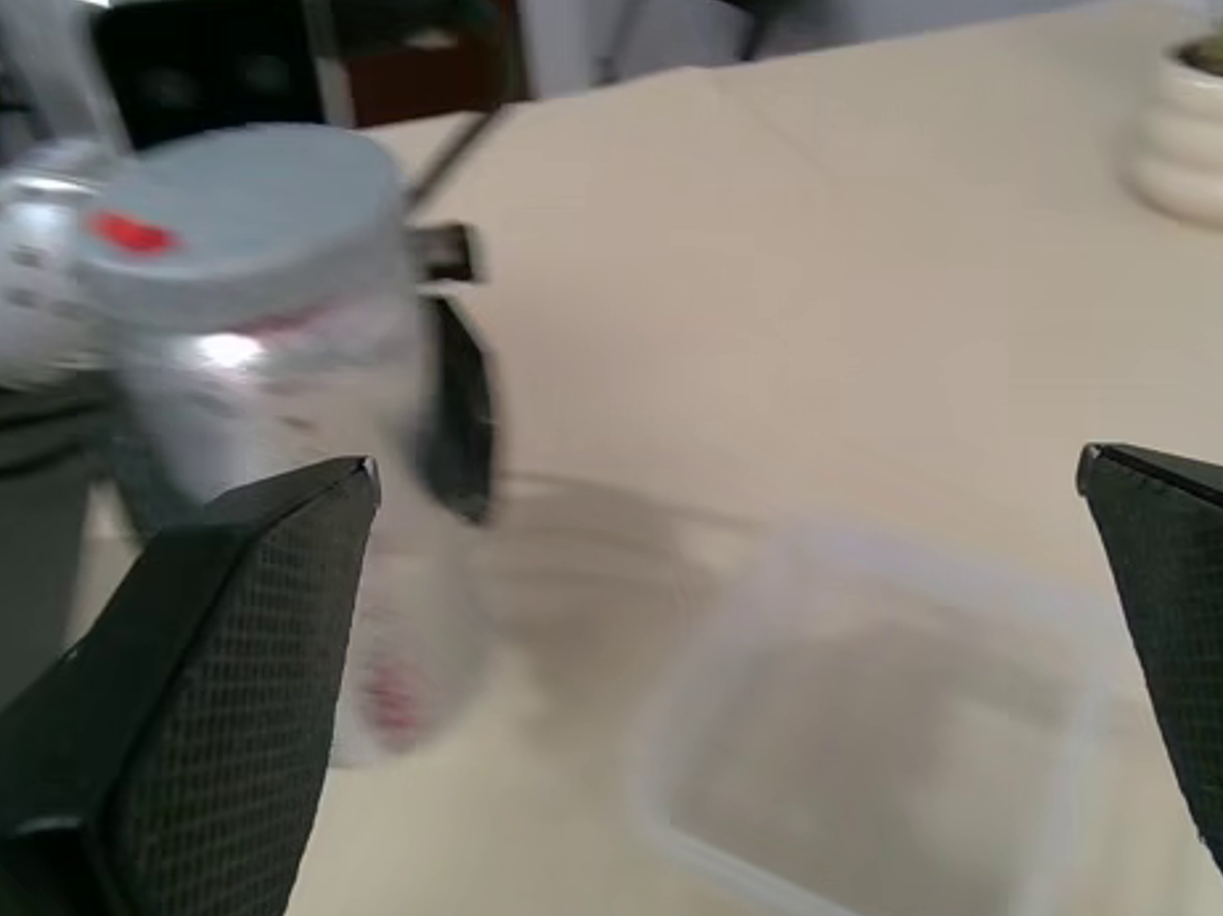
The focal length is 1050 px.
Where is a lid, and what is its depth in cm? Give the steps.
Position in the image: (207, 255)
Opposite edges: (81, 259), (402, 194)
Apparent size = sqrt((402 - 81)**2 + (259 - 194)**2) = 328 px
Actual size ~ 4.9 cm
Depth = focal length * actual size / apparent size = 1050 * 4.9 / 328 = 15.7 cm
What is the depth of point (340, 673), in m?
0.092
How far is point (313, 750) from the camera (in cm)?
8.5
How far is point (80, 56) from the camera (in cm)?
19.4
